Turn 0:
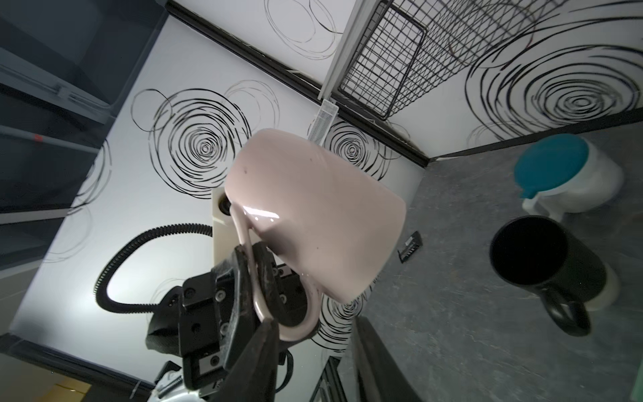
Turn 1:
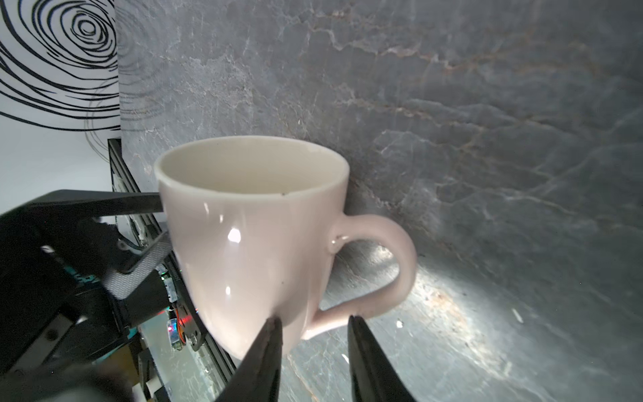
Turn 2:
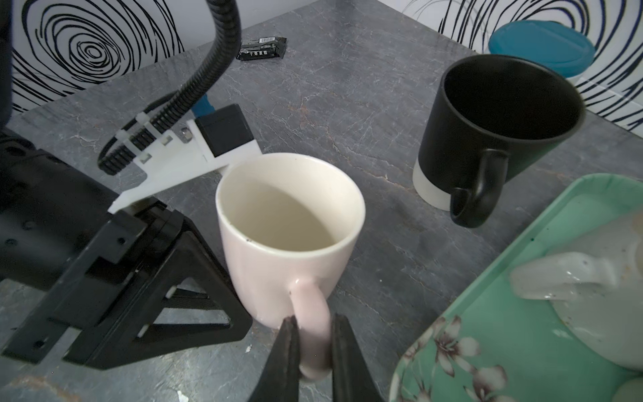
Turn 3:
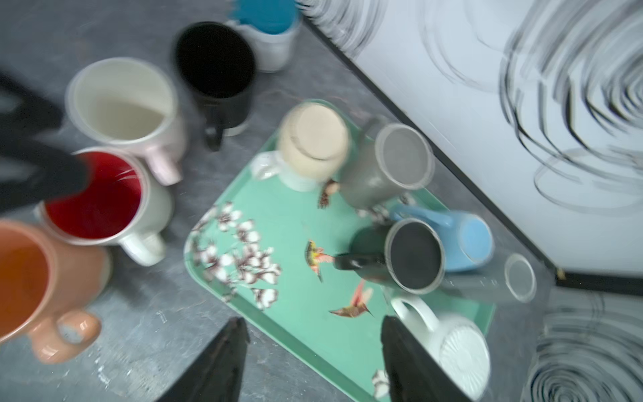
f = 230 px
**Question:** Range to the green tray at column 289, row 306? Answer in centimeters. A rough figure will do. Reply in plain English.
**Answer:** 30 cm, roughly.

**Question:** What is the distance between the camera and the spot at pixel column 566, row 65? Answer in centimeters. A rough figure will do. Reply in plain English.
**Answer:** 28 cm or so.

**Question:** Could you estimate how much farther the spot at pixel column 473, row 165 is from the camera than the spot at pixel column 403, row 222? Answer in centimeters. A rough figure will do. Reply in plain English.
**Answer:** The spot at pixel column 473, row 165 is farther by 18 cm.

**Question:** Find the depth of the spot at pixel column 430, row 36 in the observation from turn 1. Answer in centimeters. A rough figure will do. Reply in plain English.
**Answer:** Approximately 9 cm.

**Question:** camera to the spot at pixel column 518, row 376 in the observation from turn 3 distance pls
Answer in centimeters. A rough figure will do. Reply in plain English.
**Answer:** Depth: 39 cm.

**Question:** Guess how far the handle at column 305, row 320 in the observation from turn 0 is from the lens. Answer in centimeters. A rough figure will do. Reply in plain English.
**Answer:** Looks like 13 cm.

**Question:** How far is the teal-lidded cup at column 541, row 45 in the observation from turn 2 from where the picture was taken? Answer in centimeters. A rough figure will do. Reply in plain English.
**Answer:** About 21 cm from the camera.

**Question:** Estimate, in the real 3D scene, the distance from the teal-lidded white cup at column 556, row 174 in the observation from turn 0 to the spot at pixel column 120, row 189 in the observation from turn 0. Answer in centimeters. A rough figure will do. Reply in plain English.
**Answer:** Around 100 cm.

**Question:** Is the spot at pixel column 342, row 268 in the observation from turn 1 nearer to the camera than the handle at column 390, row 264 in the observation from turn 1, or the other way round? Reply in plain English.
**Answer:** The handle at column 390, row 264 in the observation from turn 1.

